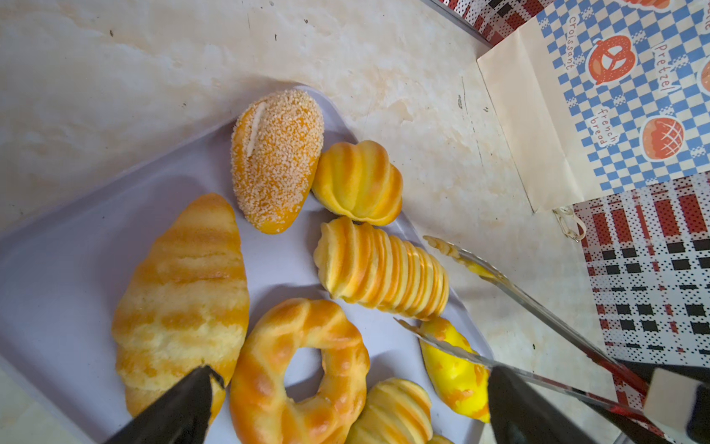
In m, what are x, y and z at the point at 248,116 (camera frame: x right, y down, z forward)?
(-0.077, -0.072, 0.206)

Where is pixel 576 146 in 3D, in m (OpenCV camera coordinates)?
(0.340, -0.108, 0.445)

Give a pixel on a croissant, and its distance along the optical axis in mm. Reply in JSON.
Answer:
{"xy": [184, 299], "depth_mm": 148}

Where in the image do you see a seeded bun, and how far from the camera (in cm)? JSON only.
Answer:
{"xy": [274, 159], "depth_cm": 19.6}

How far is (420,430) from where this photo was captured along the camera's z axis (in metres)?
0.229

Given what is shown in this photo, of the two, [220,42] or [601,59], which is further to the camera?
[601,59]

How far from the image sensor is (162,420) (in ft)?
0.241

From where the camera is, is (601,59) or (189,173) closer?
(189,173)

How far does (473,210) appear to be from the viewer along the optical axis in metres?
0.411

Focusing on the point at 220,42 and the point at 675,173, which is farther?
the point at 675,173

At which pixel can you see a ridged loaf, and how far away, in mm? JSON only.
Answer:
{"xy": [381, 269], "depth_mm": 238}

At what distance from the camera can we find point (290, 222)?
21.3 centimetres

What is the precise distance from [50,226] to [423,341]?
29.1 centimetres

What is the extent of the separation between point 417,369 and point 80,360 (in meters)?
0.263

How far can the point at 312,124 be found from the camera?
212 mm

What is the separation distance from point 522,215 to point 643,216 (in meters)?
0.327

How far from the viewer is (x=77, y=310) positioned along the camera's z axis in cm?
15.6

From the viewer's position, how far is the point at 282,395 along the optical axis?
0.188 meters

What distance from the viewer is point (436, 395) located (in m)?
0.298

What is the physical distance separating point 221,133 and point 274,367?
166mm
